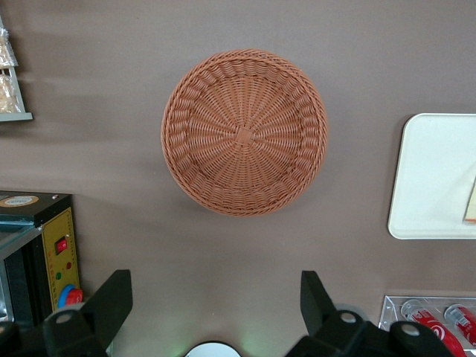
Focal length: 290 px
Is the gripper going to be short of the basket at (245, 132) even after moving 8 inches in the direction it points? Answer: Yes.
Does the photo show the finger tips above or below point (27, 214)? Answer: The finger tips appear below point (27, 214) in the photo.
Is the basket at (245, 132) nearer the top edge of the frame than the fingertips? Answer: Yes.
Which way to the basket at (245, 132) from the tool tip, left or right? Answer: The basket at (245, 132)? right.
